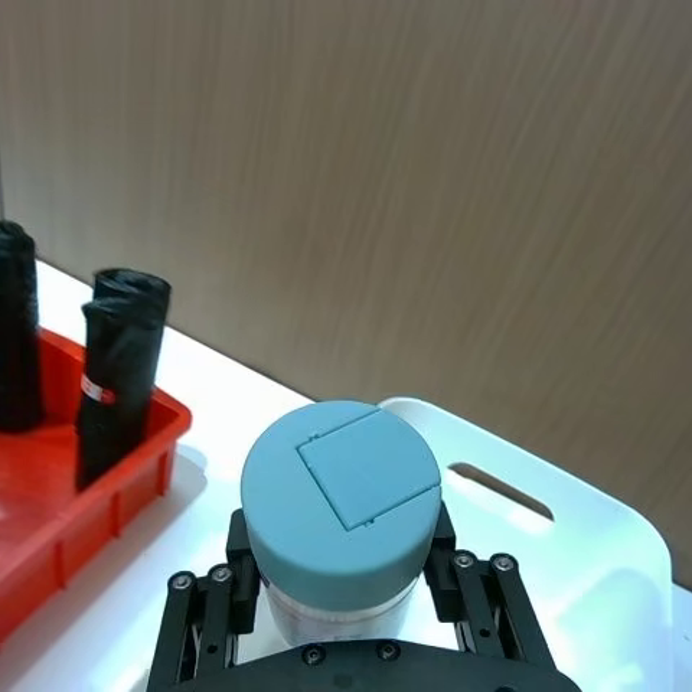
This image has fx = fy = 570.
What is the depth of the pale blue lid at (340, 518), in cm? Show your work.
Real span ≈ 4.8 cm
Edge pixels: (340, 401), (340, 609)
Apparent span = 609 − 401 = 208 px
Distance from the camera = focal length × real span / apparent span = 570 × 4.8 / 208 = 13.2 cm
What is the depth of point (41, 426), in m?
0.446
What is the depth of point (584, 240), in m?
0.391
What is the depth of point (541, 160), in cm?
38.3
